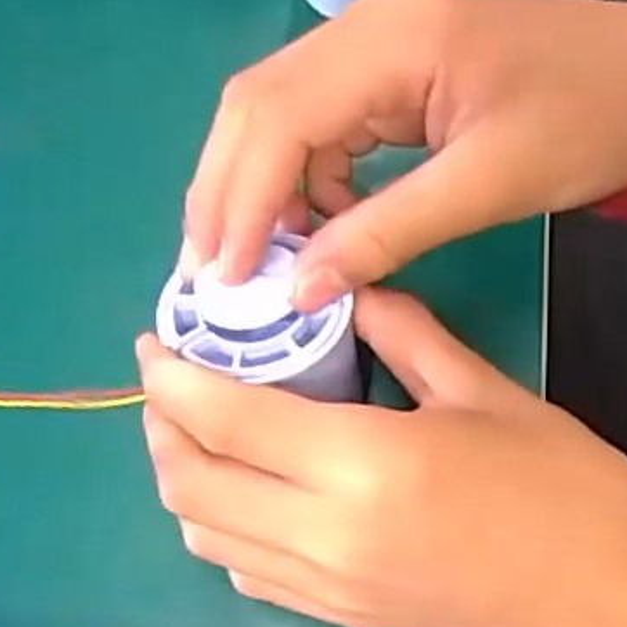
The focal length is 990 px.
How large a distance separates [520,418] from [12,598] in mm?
176

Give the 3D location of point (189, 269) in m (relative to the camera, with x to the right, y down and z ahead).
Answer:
(-0.035, -0.012, 0.285)

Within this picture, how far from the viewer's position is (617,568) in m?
0.23

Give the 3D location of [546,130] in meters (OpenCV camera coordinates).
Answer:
(0.061, -0.048, 0.258)

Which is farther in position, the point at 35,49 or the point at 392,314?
the point at 35,49

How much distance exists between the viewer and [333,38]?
0.846 feet

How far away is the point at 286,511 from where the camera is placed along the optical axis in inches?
9.84

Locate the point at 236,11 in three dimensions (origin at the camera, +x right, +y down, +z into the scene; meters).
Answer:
(-0.030, -0.119, 0.399)

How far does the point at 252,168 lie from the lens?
25.9 centimetres

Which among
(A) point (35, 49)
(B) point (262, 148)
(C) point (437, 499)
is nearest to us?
(C) point (437, 499)

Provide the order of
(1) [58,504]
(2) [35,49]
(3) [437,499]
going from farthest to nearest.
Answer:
(2) [35,49]
(1) [58,504]
(3) [437,499]

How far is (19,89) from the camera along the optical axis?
0.39m

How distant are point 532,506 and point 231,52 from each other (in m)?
0.23

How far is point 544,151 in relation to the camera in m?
0.26

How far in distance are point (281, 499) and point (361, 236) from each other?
7.2cm

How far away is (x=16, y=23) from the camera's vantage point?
0.40 m

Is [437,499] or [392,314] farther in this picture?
[392,314]

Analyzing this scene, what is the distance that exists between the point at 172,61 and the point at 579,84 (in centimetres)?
19.1

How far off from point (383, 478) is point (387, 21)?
11.5 cm

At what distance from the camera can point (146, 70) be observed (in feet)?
1.30

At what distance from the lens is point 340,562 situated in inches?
9.68

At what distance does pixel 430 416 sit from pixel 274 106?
0.09 metres
